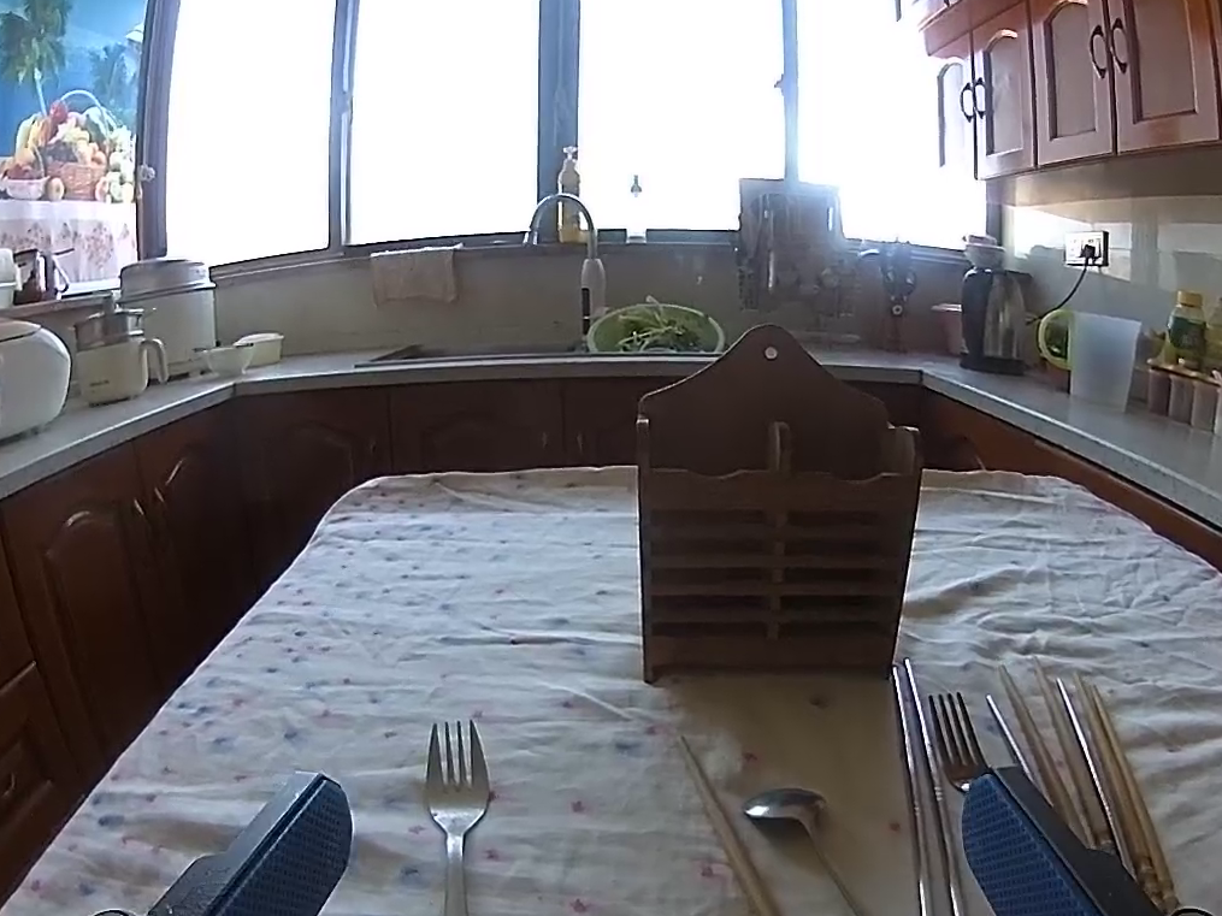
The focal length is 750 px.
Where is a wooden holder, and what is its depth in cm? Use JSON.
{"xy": [779, 542], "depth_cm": 37.2}
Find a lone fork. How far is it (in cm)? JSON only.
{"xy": [460, 903], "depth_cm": 24.4}
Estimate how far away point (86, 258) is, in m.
1.501
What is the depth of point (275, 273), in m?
1.771
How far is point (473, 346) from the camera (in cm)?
182.9
